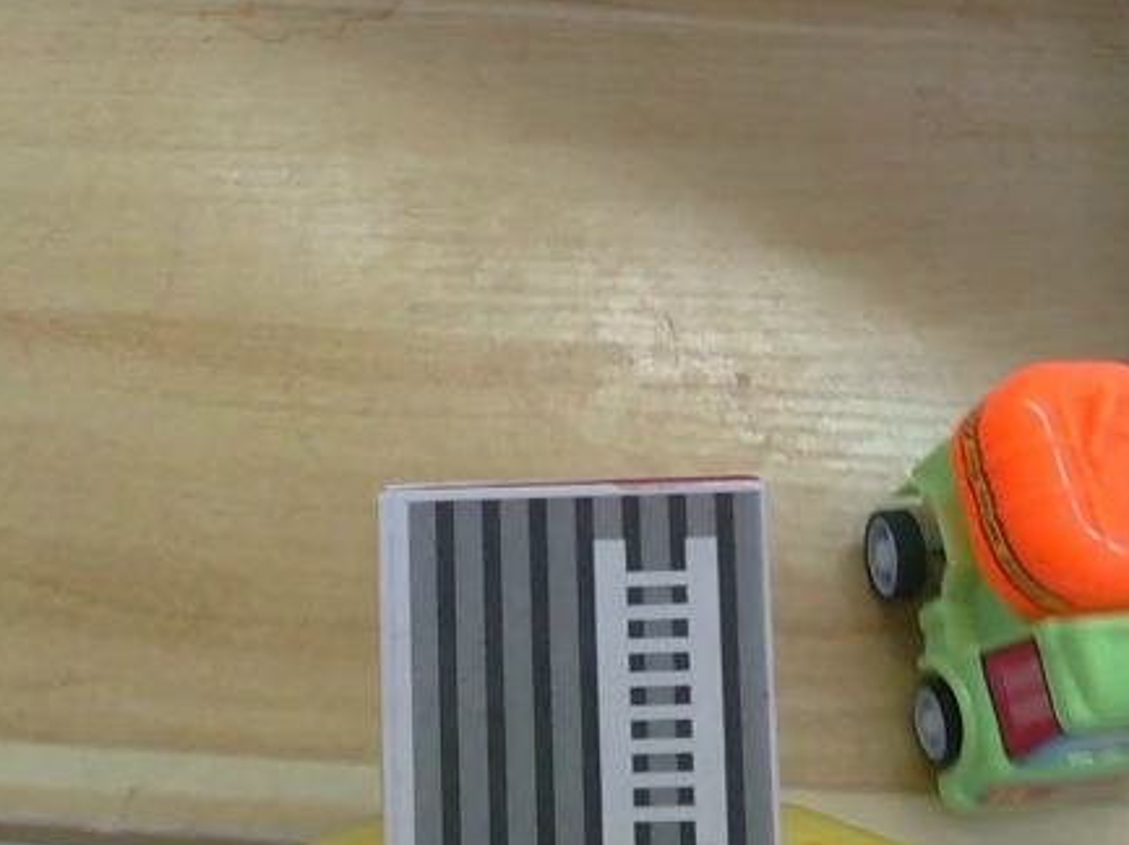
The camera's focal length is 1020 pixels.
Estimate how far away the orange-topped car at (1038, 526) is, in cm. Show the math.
Actual size ≈ 4.9 cm
Edges: (996, 390), (1117, 776)
Size in the image = sqrt((1117 - 996)^2 + (776 - 390)^2) = 405 px
Depth = focal length * actual size / size in the image = 1020 * 4.9 / 405 = 12.3 cm
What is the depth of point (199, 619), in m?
0.142
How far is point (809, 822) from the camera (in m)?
0.087
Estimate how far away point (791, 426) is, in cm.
15.5
